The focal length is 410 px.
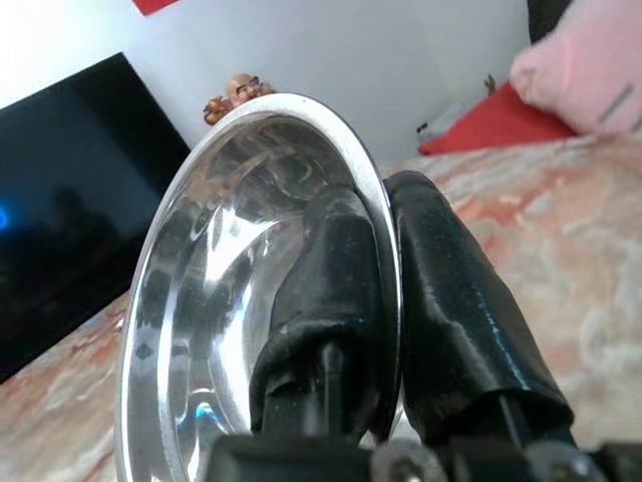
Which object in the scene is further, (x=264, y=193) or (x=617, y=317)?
(x=617, y=317)

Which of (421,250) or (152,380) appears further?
(152,380)

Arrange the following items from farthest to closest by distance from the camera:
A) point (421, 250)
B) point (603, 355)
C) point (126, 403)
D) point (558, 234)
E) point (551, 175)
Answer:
1. point (551, 175)
2. point (558, 234)
3. point (603, 355)
4. point (126, 403)
5. point (421, 250)

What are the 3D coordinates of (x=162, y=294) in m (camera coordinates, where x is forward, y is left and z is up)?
(0.185, 0.072, -0.027)

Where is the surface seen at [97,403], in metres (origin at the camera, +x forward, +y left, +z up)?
(0.443, 0.243, -0.184)

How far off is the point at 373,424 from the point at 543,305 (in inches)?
9.38

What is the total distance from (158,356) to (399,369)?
0.143 m

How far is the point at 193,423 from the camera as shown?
0.163 m

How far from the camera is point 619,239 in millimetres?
276

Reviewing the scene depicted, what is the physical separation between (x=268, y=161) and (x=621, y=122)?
32.56 inches

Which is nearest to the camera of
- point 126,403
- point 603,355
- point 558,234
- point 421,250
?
point 421,250

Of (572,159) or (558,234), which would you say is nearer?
(558,234)

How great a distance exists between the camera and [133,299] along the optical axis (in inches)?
7.06

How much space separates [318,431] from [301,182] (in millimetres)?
97

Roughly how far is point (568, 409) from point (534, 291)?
0.774 feet

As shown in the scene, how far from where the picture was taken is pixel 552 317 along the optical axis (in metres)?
0.249

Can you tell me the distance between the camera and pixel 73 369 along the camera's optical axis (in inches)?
22.03

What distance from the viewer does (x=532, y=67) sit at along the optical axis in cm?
79.4

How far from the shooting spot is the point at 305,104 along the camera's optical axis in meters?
0.107

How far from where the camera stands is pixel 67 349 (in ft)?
2.098

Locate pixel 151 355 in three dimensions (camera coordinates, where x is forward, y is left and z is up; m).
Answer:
(0.177, 0.073, -0.053)

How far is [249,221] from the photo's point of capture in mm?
177
